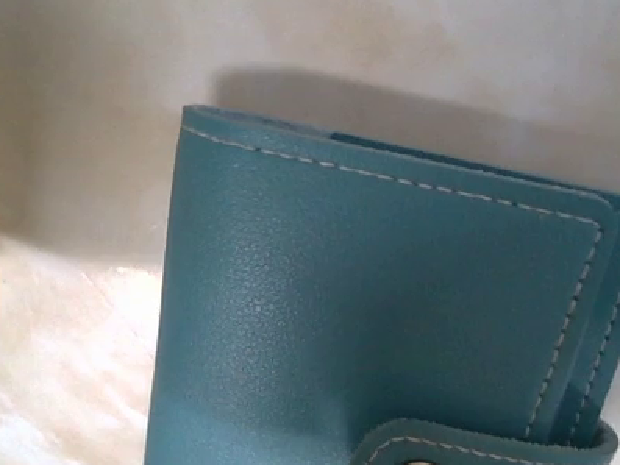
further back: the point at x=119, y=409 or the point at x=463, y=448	The point at x=119, y=409.
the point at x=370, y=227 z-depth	4 inches.
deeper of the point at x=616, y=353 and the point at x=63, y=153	The point at x=63, y=153.
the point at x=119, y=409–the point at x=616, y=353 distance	4 inches.
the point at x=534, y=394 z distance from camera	4 inches.
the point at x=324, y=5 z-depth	4 inches.
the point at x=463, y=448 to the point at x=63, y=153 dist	4 inches.
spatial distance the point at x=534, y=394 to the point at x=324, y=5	3 inches.
